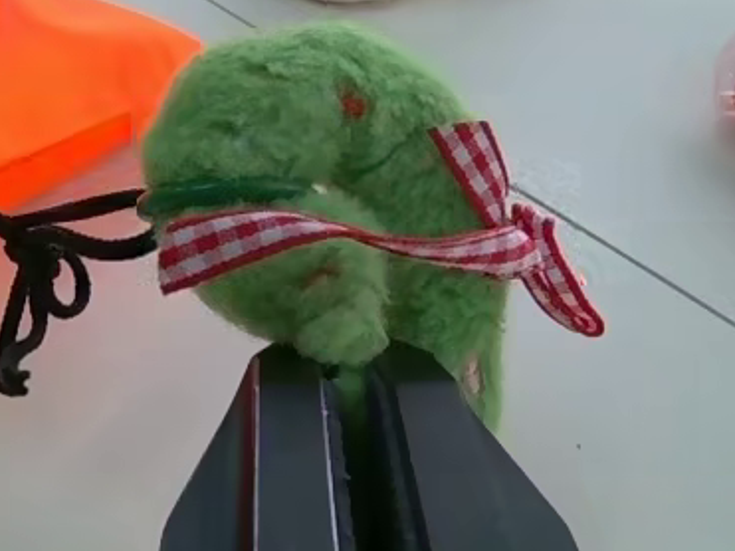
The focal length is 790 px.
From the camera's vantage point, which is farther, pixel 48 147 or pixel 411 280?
pixel 48 147

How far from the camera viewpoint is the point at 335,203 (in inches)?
3.81

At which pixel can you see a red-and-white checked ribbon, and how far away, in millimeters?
(422, 248), 96 millimeters

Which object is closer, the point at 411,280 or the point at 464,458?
the point at 464,458

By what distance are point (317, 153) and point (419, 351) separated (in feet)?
0.088

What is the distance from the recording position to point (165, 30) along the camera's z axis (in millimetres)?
258

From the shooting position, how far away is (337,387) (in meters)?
0.087

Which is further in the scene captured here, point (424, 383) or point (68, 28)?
point (68, 28)

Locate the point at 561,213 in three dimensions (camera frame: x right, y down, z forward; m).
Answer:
(0.065, -0.021, 0.280)

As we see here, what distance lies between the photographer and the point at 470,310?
0.337 feet

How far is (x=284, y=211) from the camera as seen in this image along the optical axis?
92 millimetres

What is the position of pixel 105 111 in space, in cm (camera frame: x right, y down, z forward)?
(-7.6, -4.8, 22.3)

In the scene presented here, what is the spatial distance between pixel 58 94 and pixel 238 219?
0.508ft

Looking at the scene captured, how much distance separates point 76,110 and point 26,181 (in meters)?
0.028

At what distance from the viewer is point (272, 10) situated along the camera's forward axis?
0.352 m

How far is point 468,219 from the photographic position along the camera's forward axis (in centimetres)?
10.2

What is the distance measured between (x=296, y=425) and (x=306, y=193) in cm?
3.2

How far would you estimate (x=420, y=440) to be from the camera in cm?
7.3
